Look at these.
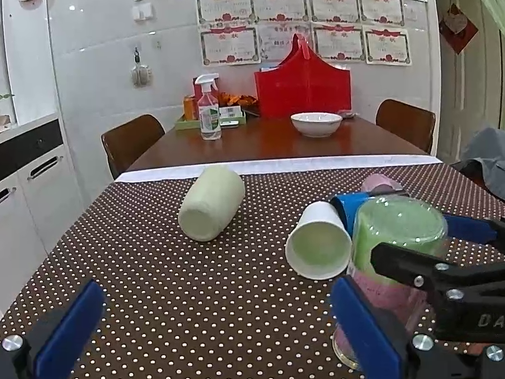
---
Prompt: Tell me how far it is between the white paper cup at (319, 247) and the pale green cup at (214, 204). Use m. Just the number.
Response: 0.148

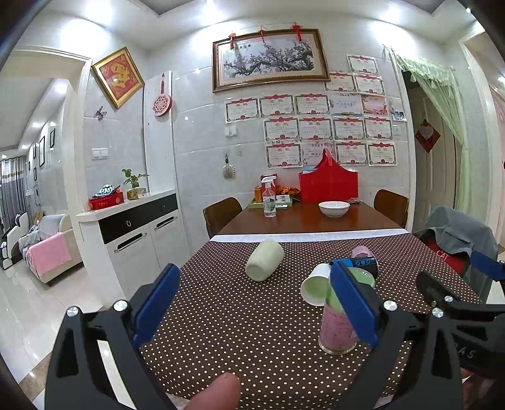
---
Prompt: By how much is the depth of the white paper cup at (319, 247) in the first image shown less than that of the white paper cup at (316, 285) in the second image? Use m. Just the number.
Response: 0.051

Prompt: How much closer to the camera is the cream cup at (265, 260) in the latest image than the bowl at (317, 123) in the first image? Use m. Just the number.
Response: 0.378

